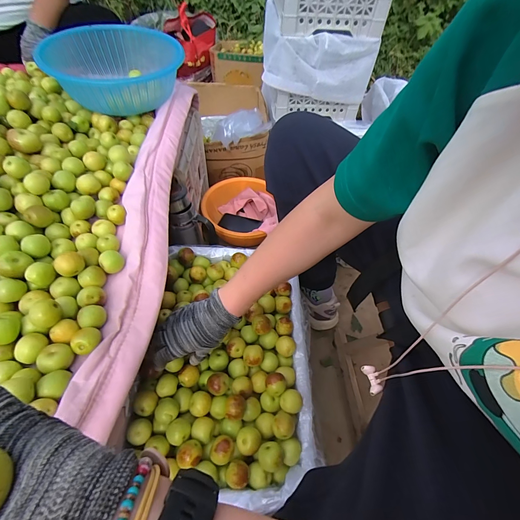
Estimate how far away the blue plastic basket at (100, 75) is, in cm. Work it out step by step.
Edge pixels: (33, 58), (184, 58)
Actual span ≈ 32.7 cm
Span in the image = 184 - 33 = 151 px
Focal length ≈ 280 px
Depth = focal length × actual span / span in the image = 280 × 32.7 / 151 = 60.6 cm
